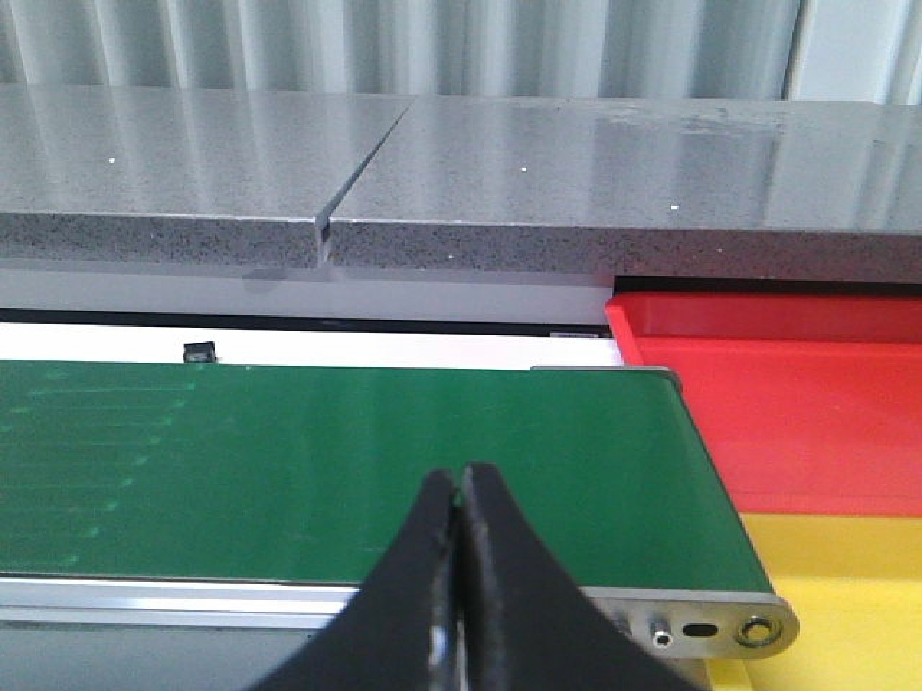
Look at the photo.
For the part of the yellow plastic tray at (846, 572) to be kept by the crop, which half of the frame should be trimmed off, right or left?
Left
Suppose I mirror this picture across its horizontal axis. Would the red plastic tray at (801, 385) then appear on the left or right?
Right
If the camera were level and pointing due north, would the yellow plastic tray at (846, 572) be toward the west or east?
East
